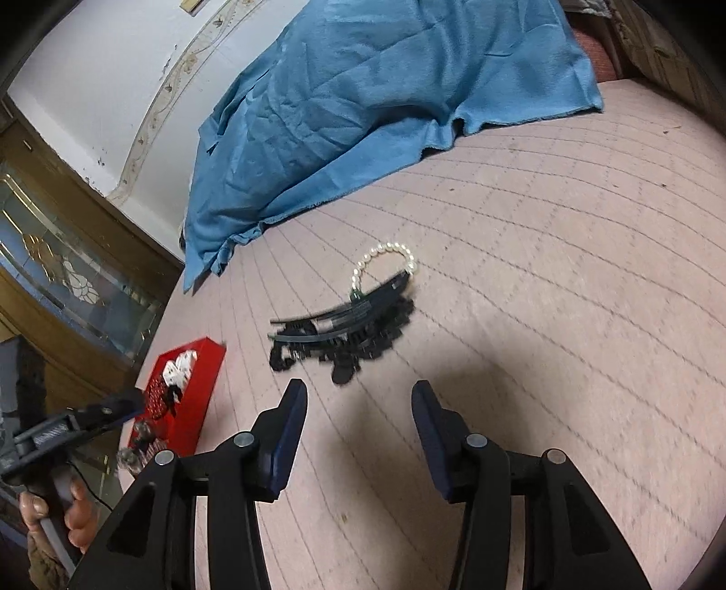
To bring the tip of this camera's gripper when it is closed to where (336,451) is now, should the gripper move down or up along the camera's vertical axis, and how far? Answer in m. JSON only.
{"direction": "down", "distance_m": 0.056}

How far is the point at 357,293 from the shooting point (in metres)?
0.24

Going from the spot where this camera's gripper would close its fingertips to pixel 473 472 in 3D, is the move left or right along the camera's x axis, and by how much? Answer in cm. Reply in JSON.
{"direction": "right", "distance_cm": 3.2}

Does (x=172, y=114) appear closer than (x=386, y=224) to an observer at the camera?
No

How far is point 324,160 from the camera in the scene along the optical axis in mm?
413

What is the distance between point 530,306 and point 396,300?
0.09 metres

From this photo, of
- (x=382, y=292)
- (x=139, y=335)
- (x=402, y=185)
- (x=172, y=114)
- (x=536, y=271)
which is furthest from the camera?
(x=139, y=335)

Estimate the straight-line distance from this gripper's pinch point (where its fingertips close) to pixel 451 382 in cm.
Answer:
5.8

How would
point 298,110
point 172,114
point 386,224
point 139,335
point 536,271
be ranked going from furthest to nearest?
point 139,335 → point 172,114 → point 298,110 → point 386,224 → point 536,271

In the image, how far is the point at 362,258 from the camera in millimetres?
271

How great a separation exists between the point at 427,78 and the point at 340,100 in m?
0.13

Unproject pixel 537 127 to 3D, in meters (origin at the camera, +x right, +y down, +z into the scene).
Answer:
(0.207, -0.215, 0.218)

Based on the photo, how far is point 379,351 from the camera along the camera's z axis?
19.7cm

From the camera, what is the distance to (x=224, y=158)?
20.70 inches

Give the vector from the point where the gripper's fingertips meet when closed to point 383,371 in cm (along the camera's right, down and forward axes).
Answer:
(1.6, 0.3, 5.8)

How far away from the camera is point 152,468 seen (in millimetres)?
55

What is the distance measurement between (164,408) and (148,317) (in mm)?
941

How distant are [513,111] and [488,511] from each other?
402 mm

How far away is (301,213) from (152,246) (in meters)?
1.08

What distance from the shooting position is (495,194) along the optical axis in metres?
0.21

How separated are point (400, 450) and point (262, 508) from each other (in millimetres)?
127

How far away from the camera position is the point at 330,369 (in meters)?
0.22

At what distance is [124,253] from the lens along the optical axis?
935 millimetres

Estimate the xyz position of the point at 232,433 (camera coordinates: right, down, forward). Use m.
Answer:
(-0.128, 0.122, 0.245)

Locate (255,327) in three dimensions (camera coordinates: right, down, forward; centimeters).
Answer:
(-12.7, 1.8, 32.9)

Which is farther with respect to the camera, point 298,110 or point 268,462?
point 298,110
